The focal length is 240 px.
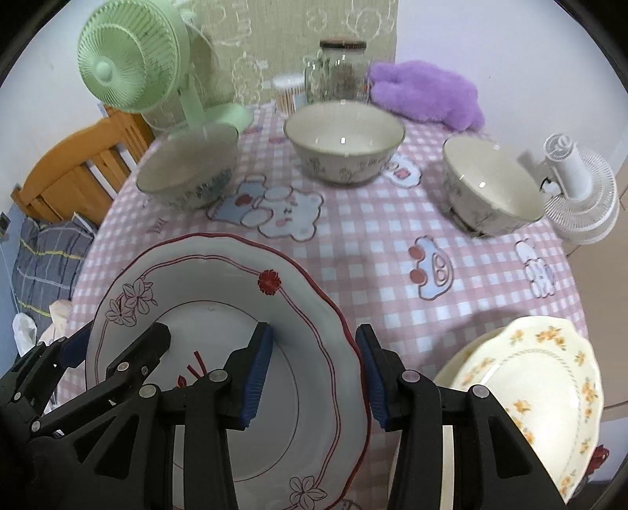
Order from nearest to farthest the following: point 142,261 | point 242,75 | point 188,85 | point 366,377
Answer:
point 366,377 → point 142,261 → point 188,85 → point 242,75

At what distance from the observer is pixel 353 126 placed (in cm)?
25.4

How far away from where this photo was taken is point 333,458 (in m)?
0.08

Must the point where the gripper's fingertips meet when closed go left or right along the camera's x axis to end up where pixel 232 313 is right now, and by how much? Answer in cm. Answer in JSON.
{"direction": "left", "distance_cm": 4.6}

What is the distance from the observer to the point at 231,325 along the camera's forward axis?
13.1 centimetres

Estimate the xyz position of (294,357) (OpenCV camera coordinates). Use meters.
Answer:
(-0.009, 0.044, 0.115)

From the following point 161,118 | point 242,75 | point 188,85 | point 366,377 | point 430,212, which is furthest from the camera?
point 161,118

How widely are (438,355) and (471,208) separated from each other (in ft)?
0.43

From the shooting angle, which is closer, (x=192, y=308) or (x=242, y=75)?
(x=192, y=308)

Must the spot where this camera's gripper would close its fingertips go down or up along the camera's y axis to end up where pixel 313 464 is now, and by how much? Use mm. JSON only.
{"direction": "down", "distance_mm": 55}

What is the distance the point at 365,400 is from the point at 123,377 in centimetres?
10.7

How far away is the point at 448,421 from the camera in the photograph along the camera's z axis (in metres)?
0.06

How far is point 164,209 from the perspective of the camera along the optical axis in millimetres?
274

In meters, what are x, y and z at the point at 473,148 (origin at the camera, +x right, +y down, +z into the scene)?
(0.183, -0.137, 0.205)

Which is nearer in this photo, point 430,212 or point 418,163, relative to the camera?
point 430,212

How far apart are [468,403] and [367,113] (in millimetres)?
296

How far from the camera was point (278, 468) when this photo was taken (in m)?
0.09

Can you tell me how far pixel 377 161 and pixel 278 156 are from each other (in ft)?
0.51

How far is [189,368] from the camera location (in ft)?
0.42

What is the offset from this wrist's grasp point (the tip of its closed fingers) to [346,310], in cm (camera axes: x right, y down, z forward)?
(2.7, -0.2, 6.7)

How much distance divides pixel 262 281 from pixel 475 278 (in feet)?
0.67

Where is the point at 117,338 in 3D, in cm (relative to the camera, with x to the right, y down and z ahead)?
(-12.9, 4.6, 11.6)

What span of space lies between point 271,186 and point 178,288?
0.18 m

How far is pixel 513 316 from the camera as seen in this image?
0.579 ft

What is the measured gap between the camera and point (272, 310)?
118 mm

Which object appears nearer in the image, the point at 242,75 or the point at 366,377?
the point at 366,377

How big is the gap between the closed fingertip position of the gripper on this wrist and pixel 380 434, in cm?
10.3
